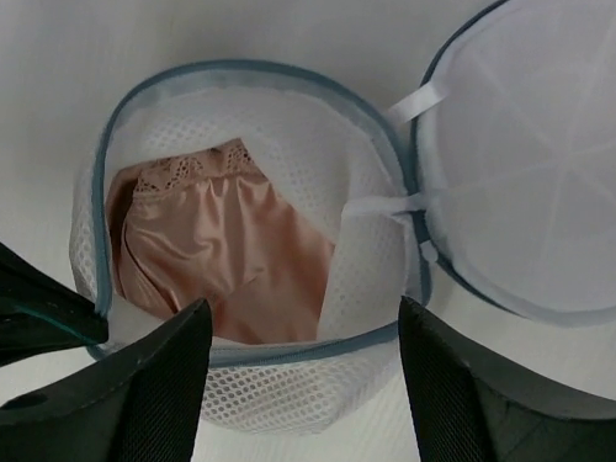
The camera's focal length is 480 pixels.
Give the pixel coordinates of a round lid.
<571, 155>
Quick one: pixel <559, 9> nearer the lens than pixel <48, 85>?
Yes.
